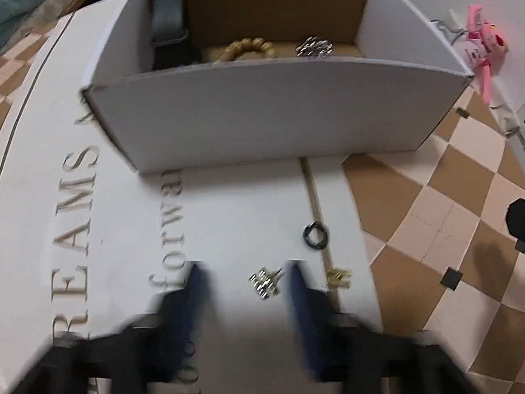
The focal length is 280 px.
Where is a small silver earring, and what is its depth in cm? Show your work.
Pixel: (264, 283)
Edge pixels: (261, 267), (277, 294)
Size in pixels = √((277 − 261)² + (294 − 267)²) = 31 px
True size ≈ 1.5 cm
Depth = focal length × true size / size in pixels = 280 × 1.5 / 31 = 13.5 cm
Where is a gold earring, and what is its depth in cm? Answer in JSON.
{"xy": [340, 277], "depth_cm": 12.7}
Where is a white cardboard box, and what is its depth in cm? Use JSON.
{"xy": [264, 105], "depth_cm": 11.1}
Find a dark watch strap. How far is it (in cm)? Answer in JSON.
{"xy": [166, 20], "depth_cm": 13.6}
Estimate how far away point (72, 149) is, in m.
0.161
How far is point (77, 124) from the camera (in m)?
0.171
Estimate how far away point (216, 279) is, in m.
0.128
